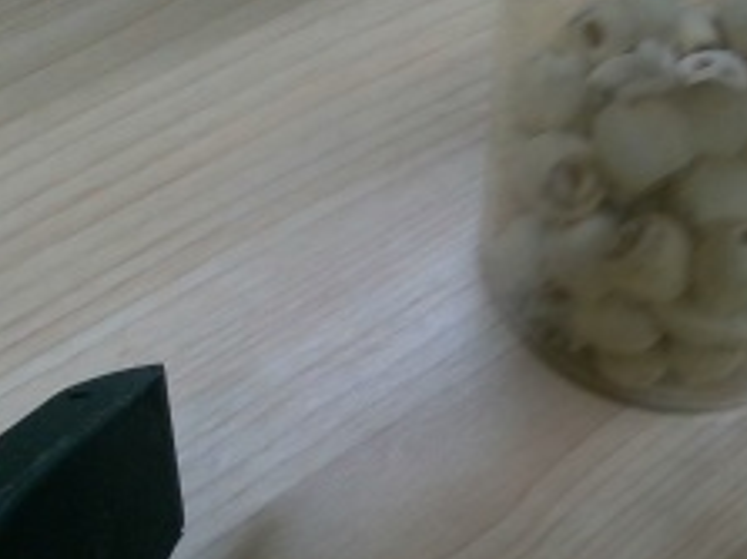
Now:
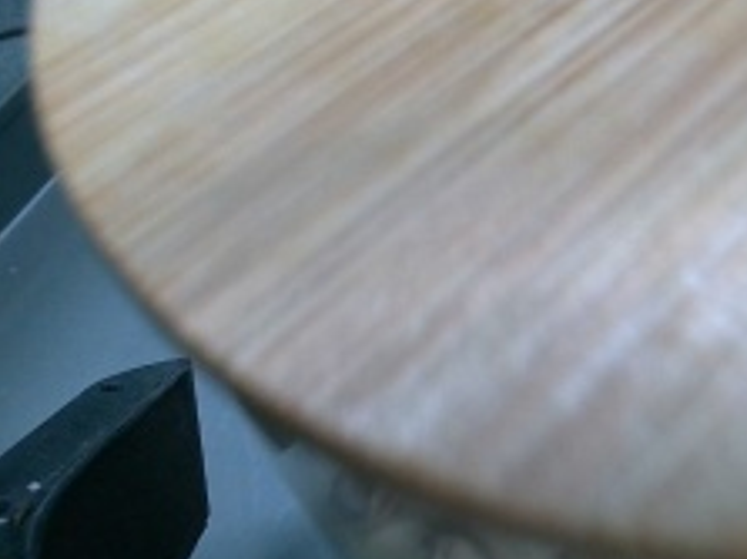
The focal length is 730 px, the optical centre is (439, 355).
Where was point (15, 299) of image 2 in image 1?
out of view
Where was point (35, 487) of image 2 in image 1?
on the gripper
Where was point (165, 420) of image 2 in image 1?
on the gripper
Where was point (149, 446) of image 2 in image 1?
on the gripper
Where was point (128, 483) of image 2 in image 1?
on the gripper
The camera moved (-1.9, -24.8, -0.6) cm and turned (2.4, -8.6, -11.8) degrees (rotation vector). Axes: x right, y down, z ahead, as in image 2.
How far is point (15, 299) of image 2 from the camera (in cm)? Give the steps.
In image 1: out of view, so can't triangulate
Depth by eye ~ 13.8 cm
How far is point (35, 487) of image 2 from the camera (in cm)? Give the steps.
In image 1: it moves with the camera, so can't triangulate
Depth by eye ~ 6.5 cm
